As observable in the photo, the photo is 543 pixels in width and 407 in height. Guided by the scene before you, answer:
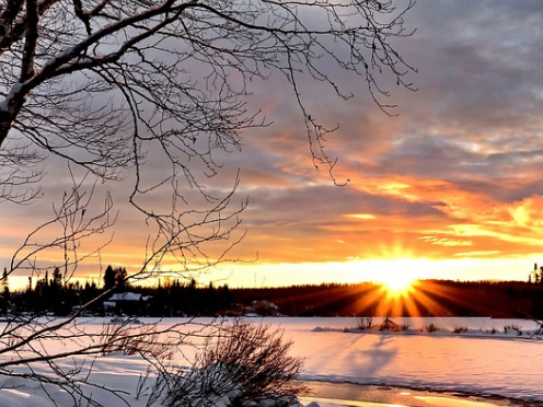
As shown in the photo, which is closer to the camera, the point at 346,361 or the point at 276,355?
the point at 276,355

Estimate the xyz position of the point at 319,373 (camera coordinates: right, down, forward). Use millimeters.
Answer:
(1384, 4924, 19821)

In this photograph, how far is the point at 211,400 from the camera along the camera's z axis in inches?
374

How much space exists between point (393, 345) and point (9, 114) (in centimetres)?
2901

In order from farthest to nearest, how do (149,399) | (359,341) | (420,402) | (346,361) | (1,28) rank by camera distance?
(359,341)
(346,361)
(420,402)
(149,399)
(1,28)

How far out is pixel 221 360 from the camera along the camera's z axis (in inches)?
415

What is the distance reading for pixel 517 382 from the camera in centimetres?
1709

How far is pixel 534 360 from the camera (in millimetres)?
22824

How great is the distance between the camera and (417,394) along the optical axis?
15756 mm

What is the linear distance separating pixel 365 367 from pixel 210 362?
1217 centimetres

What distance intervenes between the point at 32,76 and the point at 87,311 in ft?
5.36

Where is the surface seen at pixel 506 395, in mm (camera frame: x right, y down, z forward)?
(5195, 4247, 15115)

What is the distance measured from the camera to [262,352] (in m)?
11.5

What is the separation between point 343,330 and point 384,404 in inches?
1223

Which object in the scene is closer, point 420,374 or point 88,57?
point 88,57

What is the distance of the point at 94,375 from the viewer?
11.0 meters

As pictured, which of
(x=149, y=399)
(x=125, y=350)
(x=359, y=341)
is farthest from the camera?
(x=359, y=341)

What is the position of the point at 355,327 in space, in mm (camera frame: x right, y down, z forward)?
(6110, 9043, 49831)

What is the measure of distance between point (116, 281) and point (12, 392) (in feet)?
16.2

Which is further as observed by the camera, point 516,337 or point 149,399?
point 516,337

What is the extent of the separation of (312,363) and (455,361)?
4843mm

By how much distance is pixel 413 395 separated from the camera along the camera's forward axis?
15.6 metres

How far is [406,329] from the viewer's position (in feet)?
148
